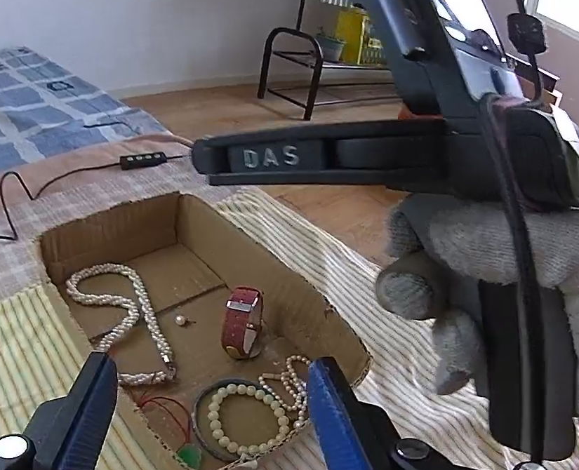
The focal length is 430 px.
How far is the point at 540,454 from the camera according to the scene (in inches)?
4.94

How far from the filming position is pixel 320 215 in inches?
49.03

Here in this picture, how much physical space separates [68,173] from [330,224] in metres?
0.80

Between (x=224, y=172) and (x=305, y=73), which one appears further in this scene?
(x=305, y=73)

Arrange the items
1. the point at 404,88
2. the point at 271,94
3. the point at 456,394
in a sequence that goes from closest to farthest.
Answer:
the point at 404,88, the point at 456,394, the point at 271,94

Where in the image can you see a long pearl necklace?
(136, 304)

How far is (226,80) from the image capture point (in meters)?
2.13

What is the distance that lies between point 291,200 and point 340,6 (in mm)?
1351

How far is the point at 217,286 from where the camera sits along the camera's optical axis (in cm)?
40.9

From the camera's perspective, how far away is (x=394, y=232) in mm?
183

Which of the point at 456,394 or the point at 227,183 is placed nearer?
the point at 227,183

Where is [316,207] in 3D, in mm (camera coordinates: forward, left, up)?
(1275, -79, 82)

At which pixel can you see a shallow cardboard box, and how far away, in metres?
[340, 323], 0.332 metres

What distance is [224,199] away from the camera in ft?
1.78

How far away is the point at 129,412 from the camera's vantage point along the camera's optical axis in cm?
23.7

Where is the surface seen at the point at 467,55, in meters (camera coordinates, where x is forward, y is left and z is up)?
(0.121, -0.058, 0.056)

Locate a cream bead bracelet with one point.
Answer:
(246, 419)

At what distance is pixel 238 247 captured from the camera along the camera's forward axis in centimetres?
39.9

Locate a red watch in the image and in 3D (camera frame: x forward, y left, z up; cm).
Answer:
(243, 320), at (31.5, 3.3, -6.3)

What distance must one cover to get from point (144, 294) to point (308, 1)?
1794 millimetres

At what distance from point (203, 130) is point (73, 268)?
1.30 m
